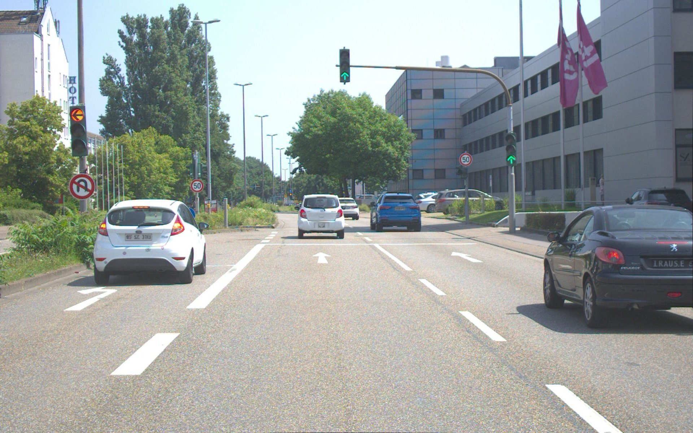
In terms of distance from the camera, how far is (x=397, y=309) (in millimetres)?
16192

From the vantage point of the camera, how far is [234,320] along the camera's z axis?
1482 cm

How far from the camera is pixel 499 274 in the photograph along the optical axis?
23034 mm

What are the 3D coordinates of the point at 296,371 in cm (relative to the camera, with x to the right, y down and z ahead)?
(-41, 136, 1063)

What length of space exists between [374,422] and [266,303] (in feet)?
29.2

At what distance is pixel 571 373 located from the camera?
10494 millimetres

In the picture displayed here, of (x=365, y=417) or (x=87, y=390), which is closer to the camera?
(x=365, y=417)

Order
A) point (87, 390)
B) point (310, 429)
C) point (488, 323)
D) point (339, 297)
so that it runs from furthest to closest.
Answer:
point (339, 297)
point (488, 323)
point (87, 390)
point (310, 429)

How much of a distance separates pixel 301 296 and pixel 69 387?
28.5ft

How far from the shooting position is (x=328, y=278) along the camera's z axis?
72.2 ft

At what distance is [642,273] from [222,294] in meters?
7.71

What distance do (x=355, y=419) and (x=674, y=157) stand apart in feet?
151

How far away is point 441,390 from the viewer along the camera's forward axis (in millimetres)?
9592

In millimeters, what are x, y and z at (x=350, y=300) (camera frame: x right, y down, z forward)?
(85, 1241, 17470)

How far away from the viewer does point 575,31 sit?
56.7 meters

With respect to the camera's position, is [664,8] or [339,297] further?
[664,8]

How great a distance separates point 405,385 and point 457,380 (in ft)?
1.62

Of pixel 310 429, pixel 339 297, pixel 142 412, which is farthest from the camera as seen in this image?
pixel 339 297

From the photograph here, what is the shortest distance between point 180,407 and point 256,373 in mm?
1732

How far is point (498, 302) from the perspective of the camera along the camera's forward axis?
56.1 ft

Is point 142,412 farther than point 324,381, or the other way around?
point 324,381

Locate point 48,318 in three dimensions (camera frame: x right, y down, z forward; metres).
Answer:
(-3.64, 1.30, 15.23)

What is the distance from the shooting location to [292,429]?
804 cm
